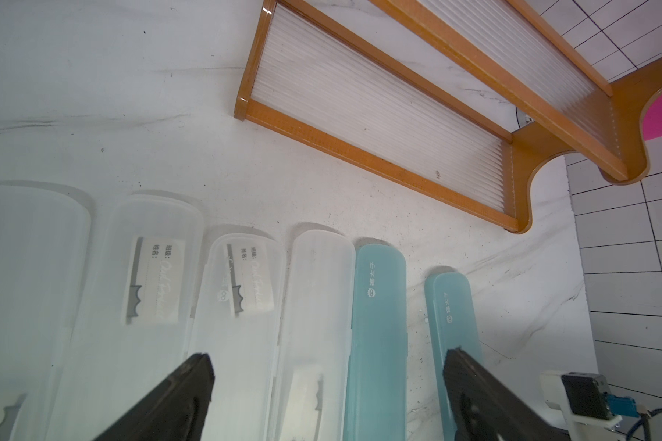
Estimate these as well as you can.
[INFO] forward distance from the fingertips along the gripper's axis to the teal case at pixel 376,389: 104 millimeters.
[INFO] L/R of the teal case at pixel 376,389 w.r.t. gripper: Right.
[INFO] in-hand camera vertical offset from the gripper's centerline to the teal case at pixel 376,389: Down 193 millimeters.
